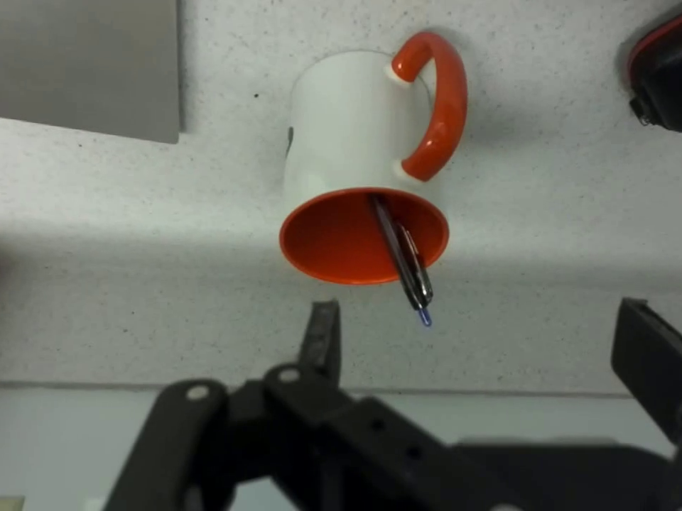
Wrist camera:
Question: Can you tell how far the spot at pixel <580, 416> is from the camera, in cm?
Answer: 42.5 centimeters

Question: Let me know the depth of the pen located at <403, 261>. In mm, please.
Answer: 267 millimeters

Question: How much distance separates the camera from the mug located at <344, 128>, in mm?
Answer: 242 millimeters

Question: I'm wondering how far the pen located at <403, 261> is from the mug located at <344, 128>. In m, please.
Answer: 0.074 meters

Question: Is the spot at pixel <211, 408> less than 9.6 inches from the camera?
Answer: Yep

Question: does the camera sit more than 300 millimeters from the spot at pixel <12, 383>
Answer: Yep

